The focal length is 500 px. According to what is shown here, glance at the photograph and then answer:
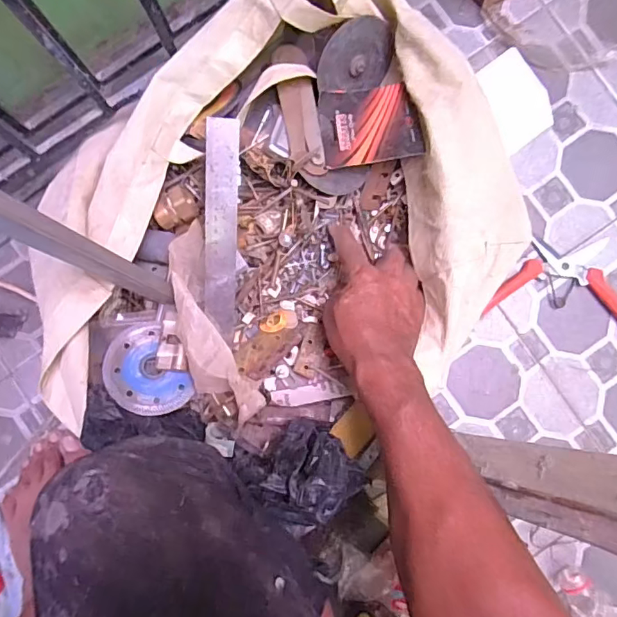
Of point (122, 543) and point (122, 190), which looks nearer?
point (122, 543)

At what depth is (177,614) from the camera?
0.310 metres

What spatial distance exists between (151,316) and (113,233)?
3.79 inches

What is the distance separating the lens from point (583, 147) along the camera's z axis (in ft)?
1.894

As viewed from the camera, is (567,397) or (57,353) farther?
(567,397)

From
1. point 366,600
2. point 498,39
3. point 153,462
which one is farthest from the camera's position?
point 498,39

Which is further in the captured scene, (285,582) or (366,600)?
(366,600)

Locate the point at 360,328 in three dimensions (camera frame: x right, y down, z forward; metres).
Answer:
(0.046, 0.018, 0.446)

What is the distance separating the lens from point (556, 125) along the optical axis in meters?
0.579

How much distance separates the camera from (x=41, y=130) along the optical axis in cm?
49.1

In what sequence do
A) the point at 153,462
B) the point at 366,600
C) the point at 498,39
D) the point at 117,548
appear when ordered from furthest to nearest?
1. the point at 498,39
2. the point at 366,600
3. the point at 153,462
4. the point at 117,548

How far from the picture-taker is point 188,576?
1.062 ft

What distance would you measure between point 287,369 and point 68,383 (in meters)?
0.208

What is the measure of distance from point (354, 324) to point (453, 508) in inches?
6.67

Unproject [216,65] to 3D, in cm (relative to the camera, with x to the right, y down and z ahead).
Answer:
(-8.7, -23.0, 47.7)

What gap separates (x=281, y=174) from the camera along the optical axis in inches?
20.29

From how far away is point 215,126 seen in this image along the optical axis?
439mm

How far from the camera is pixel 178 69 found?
473 millimetres

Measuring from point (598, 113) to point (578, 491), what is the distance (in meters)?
0.454

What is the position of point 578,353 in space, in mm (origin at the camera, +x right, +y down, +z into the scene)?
(303, 50, 565)

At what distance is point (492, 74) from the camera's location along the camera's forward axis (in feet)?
1.903

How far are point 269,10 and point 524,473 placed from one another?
0.446 metres

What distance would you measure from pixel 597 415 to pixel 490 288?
19.3cm
